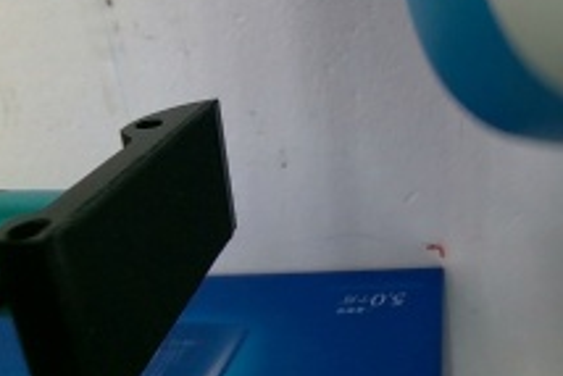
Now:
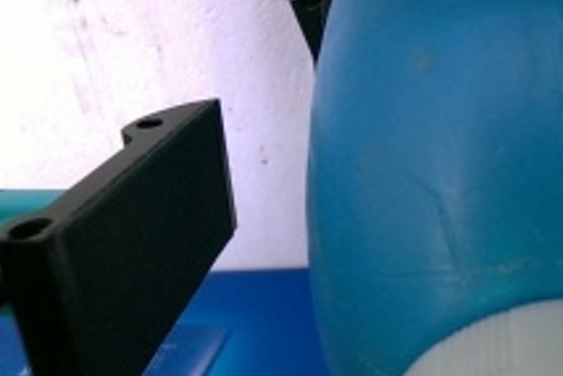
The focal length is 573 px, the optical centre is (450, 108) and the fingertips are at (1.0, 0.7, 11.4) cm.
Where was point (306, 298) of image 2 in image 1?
[322, 299]
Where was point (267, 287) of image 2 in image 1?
[283, 289]
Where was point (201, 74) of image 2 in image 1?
[226, 79]
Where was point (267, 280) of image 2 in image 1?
[283, 282]
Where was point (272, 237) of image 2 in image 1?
[290, 240]
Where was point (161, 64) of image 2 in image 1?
[188, 68]
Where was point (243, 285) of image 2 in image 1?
[258, 287]
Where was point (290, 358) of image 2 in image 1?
[308, 355]
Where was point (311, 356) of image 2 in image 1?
[329, 353]
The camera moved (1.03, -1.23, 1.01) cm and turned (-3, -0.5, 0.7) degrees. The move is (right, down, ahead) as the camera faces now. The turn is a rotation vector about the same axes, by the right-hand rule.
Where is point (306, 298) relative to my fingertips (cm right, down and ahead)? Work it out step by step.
Match in image 1: (322, 299)
Lens distortion: small
Corrected for the turn = (322, 299) rotated by (3, 0.5, -0.7) degrees = (331, 267)
Shift in y = 267 - 298 = -31 px
Pixels from centre = 267 - 108 = 159 px
Depth = (focal length * move down - pixels from centre * move ahead) / shift = (573 * (-1.23) - 159 * 1.01) / (-31) = (-704.79 - 160.59) / (-31) = -865.38 / (-31) = 27.9 cm
Right of the camera = (x - centre x) * depth / focal length = (306 - 450) * 27.9 / 573 = -7.0 cm
Down from the camera = (y - centre y) * depth / focal length = (298 - 108) * 27.9 / 573 = 9.3 cm
Offset = (right, down, depth) - fingertips = (-7.0, 9.3, 27.9) - (1.0, 0.7, 11.4) = (-8.0, 8.6, 16.5) cm
Would closing now pinch that exact spot? no
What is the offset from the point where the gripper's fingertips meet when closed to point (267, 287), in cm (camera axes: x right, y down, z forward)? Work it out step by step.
Match in image 1: (283, 289)
Lens distortion: small
Corrected for the turn = (283, 289) rotated by (3, 0.5, -0.7) degrees = (293, 258)
Shift in y = 258 - 287 = -29 px
Pixels from centre = 258 - 108 = 150 px
Depth = (focal length * move down - pixels from centre * move ahead) / shift = (573 * (-1.23) - 150 * 1.01) / (-29) = (-704.79 - 151.5) / (-29) = -856.29 / (-29) = 29.5 cm
Right of the camera = (x - centre x) * depth / focal length = (267 - 450) * 29.5 / 573 = -9.4 cm
Down from the camera = (y - centre y) * depth / focal length = (287 - 108) * 29.5 / 573 = 9.2 cm
Offset = (right, down, depth) - fingertips = (-9.4, 9.2, 29.5) - (1.0, 0.7, 11.4) = (-10.4, 8.5, 18.1) cm
Would closing now pinch that exact spot? no
